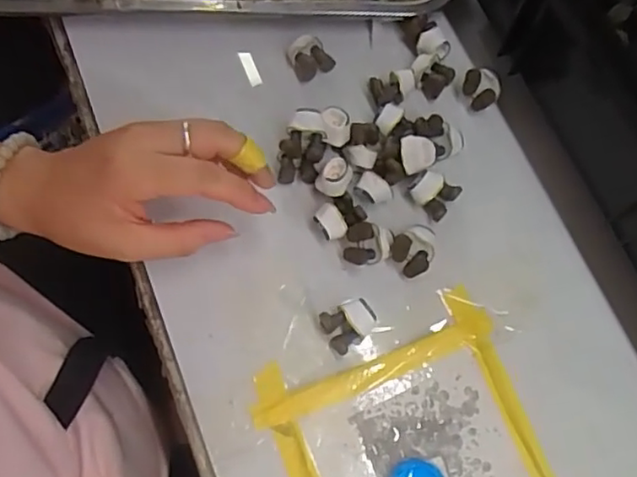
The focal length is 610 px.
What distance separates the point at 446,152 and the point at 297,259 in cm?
11.6

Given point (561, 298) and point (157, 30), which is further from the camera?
point (157, 30)

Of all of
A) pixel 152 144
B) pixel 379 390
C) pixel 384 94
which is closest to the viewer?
pixel 152 144

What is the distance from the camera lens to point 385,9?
394 mm

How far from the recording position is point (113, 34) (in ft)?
1.30

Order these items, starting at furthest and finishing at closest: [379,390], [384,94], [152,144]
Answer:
[384,94] > [379,390] > [152,144]

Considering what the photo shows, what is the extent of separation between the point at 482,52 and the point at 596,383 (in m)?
0.23

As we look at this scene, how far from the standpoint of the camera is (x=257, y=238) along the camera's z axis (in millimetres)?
362

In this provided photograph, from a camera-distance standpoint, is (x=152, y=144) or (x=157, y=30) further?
(x=157, y=30)

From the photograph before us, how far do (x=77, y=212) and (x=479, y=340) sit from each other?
0.753 feet

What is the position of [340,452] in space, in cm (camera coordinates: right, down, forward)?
(1.2, 11.6, 32.6)

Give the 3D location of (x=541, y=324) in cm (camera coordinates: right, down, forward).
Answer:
(13.1, 5.1, 35.2)

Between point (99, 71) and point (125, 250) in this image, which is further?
point (99, 71)

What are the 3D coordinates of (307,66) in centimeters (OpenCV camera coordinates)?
(-0.7, -11.2, 39.4)

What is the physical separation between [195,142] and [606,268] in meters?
0.25

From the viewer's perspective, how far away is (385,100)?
38.0 centimetres

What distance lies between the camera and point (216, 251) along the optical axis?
0.36 m

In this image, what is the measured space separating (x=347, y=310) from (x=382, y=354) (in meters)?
0.04

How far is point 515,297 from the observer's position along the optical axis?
1.168 ft

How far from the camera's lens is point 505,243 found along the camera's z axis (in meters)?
0.36

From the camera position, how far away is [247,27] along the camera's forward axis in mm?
398

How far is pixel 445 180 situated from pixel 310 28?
135 mm

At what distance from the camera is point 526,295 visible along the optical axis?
0.36 meters
